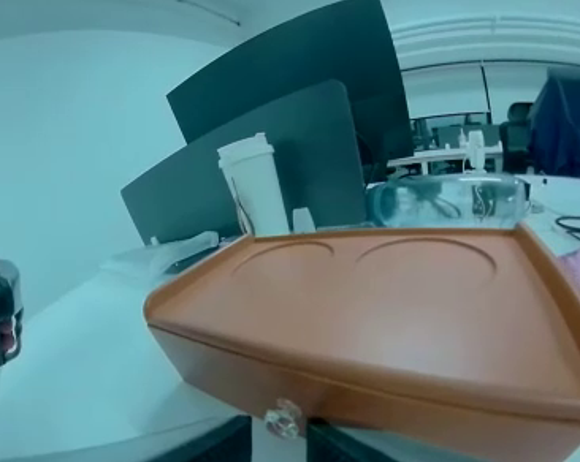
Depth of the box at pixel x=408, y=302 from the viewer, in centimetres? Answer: About 10.4 centimetres.
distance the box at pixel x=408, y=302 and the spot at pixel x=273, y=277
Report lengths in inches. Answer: About 3.5 inches.
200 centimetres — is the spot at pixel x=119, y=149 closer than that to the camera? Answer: Yes.
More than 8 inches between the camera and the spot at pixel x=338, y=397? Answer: No.
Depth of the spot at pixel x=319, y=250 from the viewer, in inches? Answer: About 7.5 inches.
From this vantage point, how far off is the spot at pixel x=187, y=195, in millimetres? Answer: About 620 millimetres.
